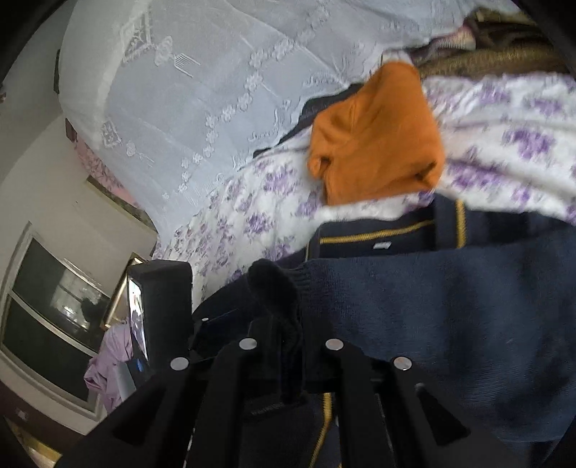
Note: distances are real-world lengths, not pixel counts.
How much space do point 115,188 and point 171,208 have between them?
0.881m

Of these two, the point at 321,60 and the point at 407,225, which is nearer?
the point at 407,225

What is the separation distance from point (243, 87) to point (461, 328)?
592 millimetres

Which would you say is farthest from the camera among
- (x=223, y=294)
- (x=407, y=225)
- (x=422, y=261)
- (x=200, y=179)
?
(x=200, y=179)

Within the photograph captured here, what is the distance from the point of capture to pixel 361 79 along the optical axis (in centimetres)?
33.9

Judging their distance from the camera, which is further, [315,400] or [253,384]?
[315,400]

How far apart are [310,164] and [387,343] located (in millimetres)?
221

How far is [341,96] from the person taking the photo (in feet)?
1.309

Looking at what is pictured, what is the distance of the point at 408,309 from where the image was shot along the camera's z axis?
0.420 feet

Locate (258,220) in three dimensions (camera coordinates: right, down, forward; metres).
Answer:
(-0.053, -0.041, 0.364)

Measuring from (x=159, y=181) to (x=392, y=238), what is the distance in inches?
34.92

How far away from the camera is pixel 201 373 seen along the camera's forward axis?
6.9cm

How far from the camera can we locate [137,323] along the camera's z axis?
0.104 metres

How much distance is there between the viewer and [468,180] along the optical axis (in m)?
0.150

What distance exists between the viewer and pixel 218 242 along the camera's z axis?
445 millimetres

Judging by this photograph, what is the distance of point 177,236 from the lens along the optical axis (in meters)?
0.809

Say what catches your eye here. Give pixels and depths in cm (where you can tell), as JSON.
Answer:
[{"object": "sleeve", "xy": [450, 310], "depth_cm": 11.1}, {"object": "white lace cover", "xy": [202, 94]}, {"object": "collar", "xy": [382, 236], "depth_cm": 19.3}]

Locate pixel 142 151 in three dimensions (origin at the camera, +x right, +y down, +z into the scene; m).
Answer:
(-0.562, -0.359, 0.652)
